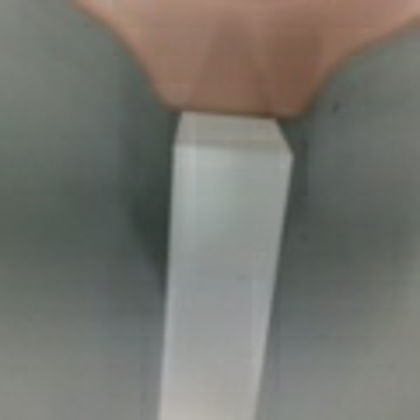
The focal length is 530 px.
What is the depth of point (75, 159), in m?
0.128
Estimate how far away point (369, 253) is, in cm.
13.9
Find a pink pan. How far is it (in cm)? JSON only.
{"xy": [236, 54], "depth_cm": 10.1}
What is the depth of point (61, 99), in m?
0.122
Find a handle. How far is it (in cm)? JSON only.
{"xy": [225, 271], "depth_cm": 9.2}
